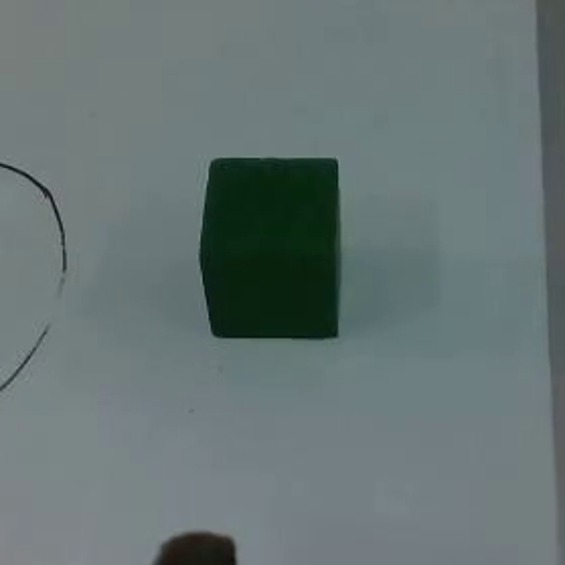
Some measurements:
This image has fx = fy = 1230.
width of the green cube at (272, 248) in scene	48 mm
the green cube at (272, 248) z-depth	428 mm
